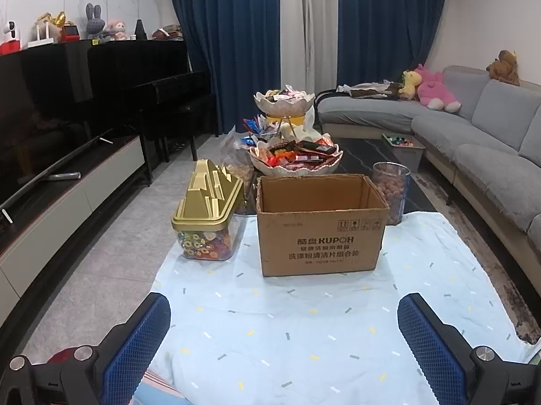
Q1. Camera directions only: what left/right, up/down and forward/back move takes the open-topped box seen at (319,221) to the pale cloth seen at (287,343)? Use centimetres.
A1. Left by 5.4 cm; down by 19.7 cm; back by 5.7 cm.

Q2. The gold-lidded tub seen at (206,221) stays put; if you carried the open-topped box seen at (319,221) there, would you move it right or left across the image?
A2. Left.

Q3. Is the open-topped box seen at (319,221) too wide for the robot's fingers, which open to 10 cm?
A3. Yes.

